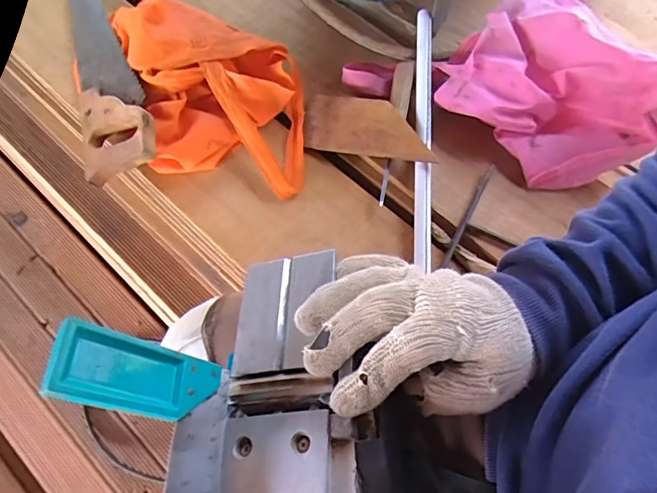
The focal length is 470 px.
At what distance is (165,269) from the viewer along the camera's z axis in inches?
30.34

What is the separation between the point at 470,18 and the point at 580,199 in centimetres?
38.8

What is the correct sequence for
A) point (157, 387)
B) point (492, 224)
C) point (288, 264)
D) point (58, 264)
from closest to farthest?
point (157, 387), point (288, 264), point (492, 224), point (58, 264)

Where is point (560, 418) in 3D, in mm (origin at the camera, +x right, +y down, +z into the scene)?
(139, 103, 272)

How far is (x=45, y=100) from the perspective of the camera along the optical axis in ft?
2.522

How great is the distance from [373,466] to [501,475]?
10.2 cm

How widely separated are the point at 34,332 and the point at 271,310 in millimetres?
705

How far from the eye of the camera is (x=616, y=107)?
582 millimetres

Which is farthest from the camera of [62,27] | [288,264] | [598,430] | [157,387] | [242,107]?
[62,27]

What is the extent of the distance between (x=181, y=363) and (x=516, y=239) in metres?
0.432

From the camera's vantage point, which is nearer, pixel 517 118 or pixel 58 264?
pixel 517 118

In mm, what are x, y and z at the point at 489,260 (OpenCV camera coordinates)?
(197, 18, 567)

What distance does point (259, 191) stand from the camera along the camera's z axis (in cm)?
62.9

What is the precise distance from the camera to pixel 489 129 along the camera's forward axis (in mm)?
628

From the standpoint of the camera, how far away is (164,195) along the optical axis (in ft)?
2.095

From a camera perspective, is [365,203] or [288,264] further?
[365,203]

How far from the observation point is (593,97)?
0.587 metres

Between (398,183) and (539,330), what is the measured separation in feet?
1.191

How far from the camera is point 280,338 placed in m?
0.329

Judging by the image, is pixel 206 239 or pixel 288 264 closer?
pixel 288 264

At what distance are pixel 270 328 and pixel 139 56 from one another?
1.601 ft

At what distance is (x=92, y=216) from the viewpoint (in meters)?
0.818

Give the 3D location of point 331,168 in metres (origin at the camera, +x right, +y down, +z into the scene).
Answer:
(0.005, -0.103, 0.645)
